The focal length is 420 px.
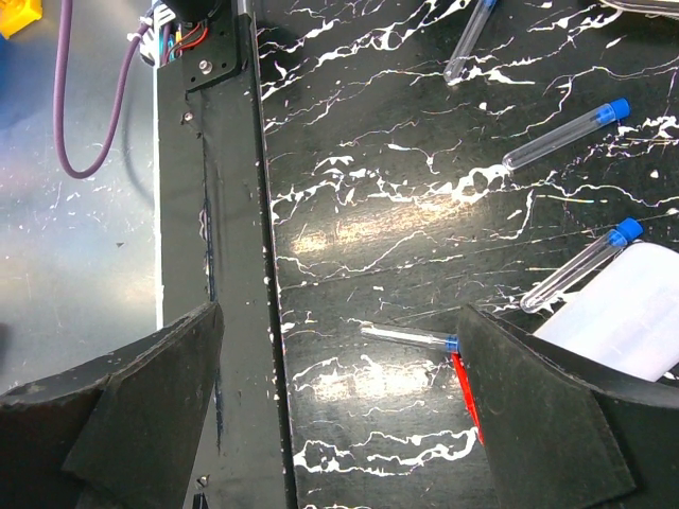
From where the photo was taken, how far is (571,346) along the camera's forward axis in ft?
0.752

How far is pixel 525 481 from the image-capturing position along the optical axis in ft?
0.310

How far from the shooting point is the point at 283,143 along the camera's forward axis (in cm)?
38.7

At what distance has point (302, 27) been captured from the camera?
40.4 cm

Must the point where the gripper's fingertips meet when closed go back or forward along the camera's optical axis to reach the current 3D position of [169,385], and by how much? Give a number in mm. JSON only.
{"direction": "back", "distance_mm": 46}

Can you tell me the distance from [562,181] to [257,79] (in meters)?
0.299

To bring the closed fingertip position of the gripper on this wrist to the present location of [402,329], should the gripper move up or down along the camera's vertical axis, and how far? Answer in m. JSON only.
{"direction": "down", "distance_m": 0.034}

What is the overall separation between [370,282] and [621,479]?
0.881 feet

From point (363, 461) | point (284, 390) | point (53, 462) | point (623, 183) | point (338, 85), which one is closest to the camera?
point (53, 462)

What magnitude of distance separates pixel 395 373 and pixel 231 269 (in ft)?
0.575

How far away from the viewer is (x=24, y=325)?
1.578 ft

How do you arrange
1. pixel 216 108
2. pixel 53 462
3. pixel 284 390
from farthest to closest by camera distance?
pixel 216 108 → pixel 284 390 → pixel 53 462

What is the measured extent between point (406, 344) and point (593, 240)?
147 mm

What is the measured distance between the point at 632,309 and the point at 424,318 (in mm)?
131

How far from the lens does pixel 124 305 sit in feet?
1.391

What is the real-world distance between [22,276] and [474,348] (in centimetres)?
56.7

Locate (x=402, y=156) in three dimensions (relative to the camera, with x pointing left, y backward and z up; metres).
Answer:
(-0.048, -0.339, 0.084)

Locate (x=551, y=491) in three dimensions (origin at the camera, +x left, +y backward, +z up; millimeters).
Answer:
(-42, -83, -47)

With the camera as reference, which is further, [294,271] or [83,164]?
[83,164]

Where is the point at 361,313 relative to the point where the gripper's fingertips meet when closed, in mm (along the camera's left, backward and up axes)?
(-16, -180, -24)

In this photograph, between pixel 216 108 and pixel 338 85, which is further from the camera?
pixel 216 108

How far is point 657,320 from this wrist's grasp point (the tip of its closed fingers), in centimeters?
17.7

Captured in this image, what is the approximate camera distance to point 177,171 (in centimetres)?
42.9

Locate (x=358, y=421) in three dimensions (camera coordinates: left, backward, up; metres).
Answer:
(-0.011, -0.315, -0.124)

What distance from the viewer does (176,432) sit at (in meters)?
0.107

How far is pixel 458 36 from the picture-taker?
339 millimetres

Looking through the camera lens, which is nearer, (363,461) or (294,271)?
(363,461)
